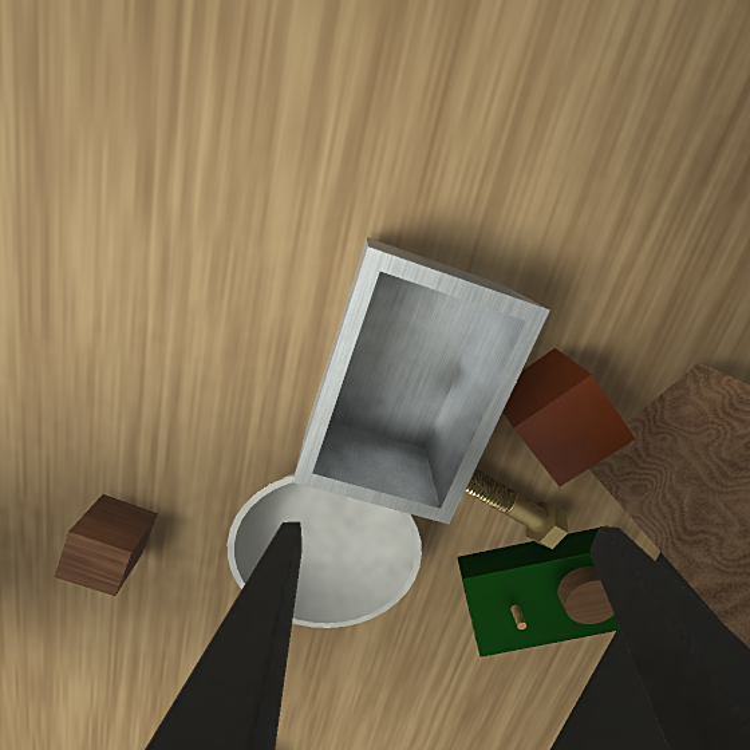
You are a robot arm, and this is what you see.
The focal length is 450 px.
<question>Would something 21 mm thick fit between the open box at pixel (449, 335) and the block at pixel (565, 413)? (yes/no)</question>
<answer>no</answer>
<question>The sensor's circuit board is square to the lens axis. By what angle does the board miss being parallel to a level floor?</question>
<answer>roughly 20°</answer>
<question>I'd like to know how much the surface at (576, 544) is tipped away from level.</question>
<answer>roughly 90°</answer>
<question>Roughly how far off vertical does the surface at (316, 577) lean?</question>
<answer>roughly 43°</answer>
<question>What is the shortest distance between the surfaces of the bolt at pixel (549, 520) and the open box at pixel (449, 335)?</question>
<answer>roughly 12 mm</answer>
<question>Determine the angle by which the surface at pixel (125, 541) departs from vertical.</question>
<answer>roughly 1°</answer>
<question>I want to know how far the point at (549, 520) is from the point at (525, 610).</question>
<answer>roughly 54 mm</answer>
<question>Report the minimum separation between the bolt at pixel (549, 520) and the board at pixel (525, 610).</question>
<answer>roughly 7 mm</answer>
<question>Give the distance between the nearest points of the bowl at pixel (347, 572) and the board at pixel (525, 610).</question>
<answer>roughly 30 mm</answer>
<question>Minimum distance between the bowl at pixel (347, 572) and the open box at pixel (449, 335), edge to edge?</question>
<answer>roughly 5 mm</answer>
